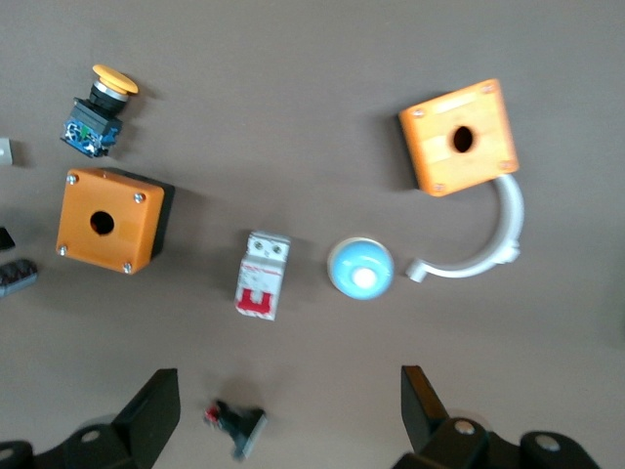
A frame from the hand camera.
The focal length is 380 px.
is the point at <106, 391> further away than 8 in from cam Yes
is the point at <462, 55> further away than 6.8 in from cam Yes
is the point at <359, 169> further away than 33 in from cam No
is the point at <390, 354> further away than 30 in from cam No
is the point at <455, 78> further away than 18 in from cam No
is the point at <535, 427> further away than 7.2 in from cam Yes
